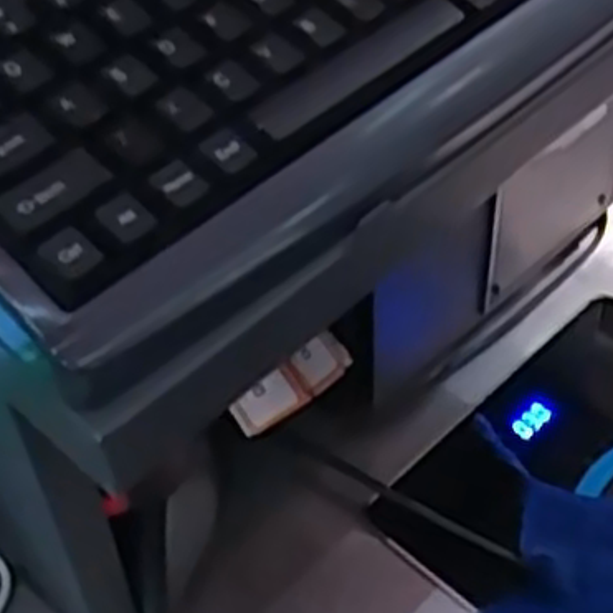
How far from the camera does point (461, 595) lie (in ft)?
1.651

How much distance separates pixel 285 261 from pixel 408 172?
5.3 cm

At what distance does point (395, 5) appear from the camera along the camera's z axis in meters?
0.367

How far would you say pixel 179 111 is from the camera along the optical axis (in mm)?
327

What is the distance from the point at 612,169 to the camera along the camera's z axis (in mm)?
627

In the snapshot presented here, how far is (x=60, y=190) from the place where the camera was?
306mm

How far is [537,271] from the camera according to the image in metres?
0.640

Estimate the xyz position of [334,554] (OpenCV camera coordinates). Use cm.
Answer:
(1.3, 11.8, 53.1)

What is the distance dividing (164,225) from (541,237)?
1.234 feet

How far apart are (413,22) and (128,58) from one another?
0.318ft

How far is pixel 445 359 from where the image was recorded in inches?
23.36

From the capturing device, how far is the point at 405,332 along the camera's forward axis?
557 mm

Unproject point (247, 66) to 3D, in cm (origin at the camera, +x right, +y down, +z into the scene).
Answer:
(-1.8, -7.3, 34.0)

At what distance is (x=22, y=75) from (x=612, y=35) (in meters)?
0.221

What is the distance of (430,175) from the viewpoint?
36.7 cm

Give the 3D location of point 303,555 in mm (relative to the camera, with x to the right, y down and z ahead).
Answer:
(-1, 119, 530)
